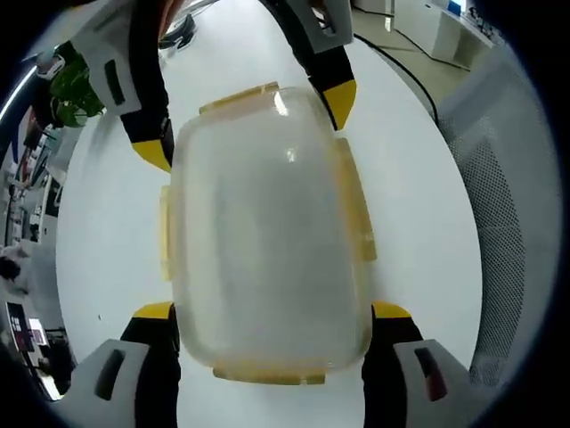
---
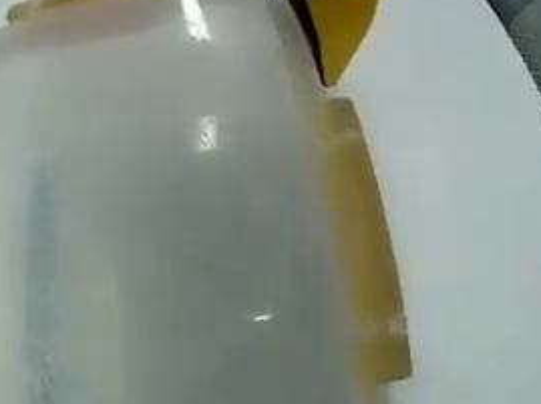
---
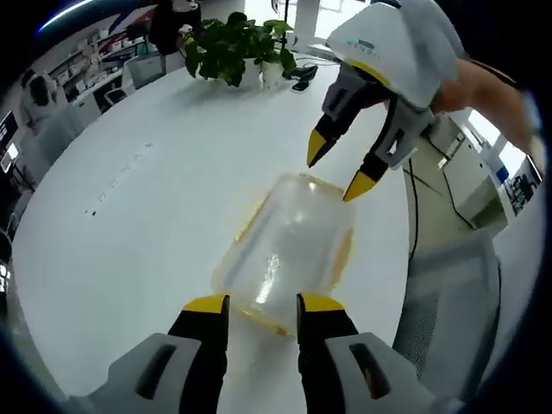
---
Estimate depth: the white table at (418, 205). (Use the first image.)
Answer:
Close to 0.139 metres.
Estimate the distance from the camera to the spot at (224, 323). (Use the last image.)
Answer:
The camera is 0.080 metres from the spot at (224, 323).
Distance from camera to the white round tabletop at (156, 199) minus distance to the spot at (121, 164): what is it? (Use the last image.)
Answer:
My estimate is -0.045 metres.
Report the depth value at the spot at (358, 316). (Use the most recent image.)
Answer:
I'd estimate 0.202 metres.
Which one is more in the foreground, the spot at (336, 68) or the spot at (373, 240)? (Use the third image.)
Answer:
The spot at (373, 240) is nearer.
